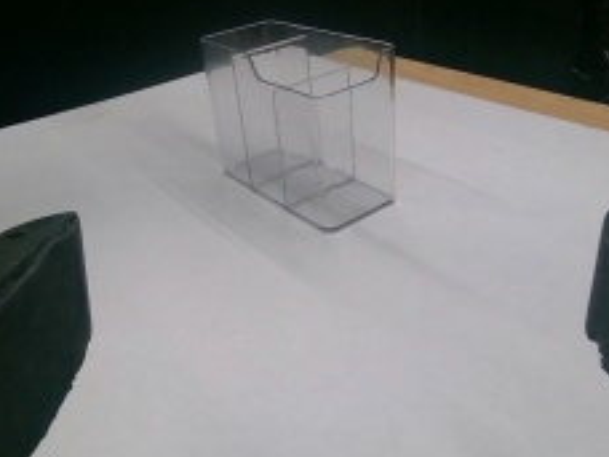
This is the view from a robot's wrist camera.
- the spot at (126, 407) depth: 249 millimeters
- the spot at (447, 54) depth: 1630 millimeters
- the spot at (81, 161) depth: 475 millimeters
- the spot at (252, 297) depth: 307 millimeters
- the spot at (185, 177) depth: 435 millimeters
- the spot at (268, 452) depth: 226 millimeters
